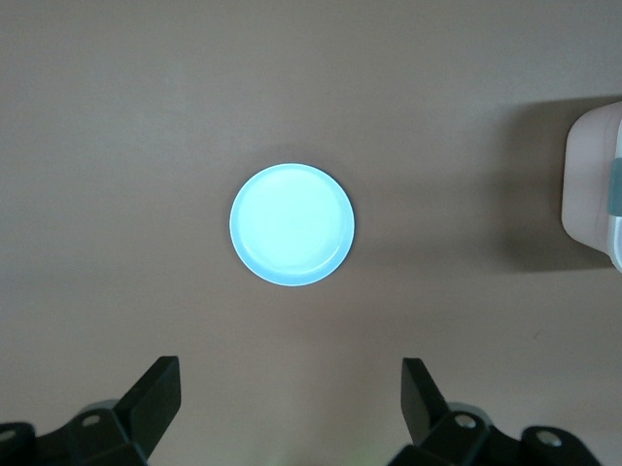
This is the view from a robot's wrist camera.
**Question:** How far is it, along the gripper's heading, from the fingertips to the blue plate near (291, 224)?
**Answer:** 0.419m

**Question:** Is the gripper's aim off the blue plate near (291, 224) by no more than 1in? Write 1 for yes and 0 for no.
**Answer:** 0

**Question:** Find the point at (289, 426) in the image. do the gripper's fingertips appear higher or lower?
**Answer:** higher

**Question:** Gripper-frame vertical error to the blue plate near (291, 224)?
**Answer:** up: 0.045m

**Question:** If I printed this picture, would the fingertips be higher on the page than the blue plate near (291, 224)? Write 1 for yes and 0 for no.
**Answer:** 0

